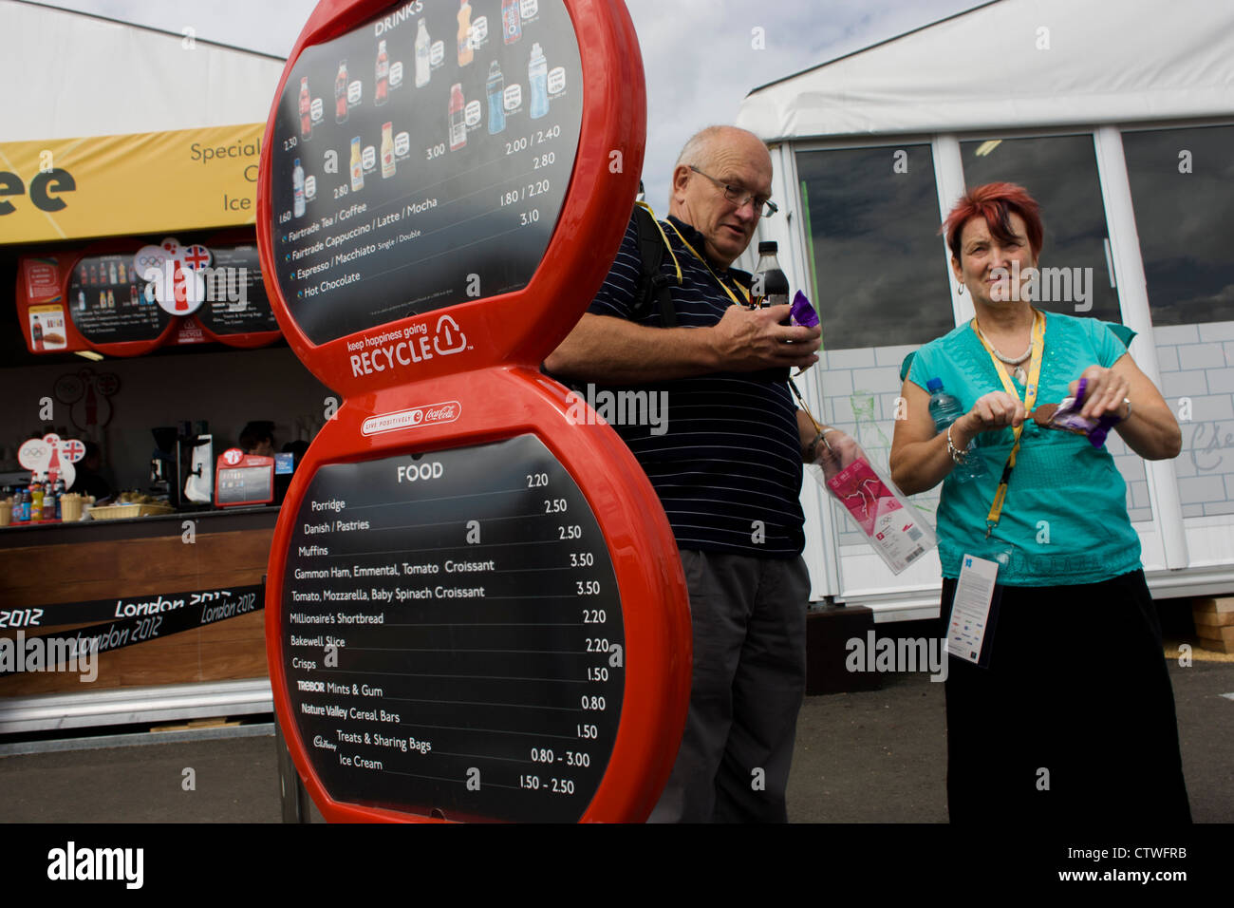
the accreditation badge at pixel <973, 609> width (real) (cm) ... 7
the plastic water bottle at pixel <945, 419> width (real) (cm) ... 6
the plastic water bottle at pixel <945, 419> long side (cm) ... 22
